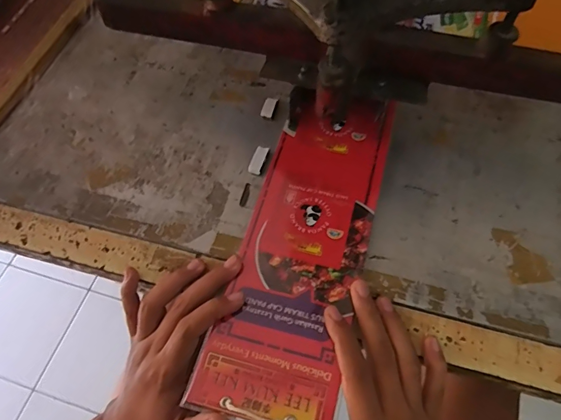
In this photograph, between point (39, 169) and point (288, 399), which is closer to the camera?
point (288, 399)

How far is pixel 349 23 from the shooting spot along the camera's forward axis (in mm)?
262

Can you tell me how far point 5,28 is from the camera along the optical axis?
0.496 metres

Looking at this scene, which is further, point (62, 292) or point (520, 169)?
point (62, 292)

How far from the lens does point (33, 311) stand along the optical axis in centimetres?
129.5

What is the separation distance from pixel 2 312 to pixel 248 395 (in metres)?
1.333

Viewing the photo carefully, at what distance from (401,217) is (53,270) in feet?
4.280

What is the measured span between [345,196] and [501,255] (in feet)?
0.460

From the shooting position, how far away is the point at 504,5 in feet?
0.903

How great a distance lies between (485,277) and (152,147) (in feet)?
1.079

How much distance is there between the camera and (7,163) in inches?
15.95

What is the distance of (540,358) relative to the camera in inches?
11.51

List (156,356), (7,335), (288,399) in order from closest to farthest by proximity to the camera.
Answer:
(288,399) → (156,356) → (7,335)

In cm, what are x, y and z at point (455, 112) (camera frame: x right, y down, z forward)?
(18.0, -10.1, 40.4)

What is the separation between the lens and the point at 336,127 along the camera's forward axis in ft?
1.307

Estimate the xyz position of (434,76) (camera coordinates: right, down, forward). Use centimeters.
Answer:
(13.7, -11.9, 35.0)

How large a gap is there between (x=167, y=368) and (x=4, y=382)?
1.287 meters

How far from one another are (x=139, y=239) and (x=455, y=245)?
277 mm

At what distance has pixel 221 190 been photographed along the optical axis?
14.84 inches

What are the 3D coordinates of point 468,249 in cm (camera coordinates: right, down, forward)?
(15.9, 3.4, 33.3)

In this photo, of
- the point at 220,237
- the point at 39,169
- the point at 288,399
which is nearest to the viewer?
the point at 288,399

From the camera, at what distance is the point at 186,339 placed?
0.307m
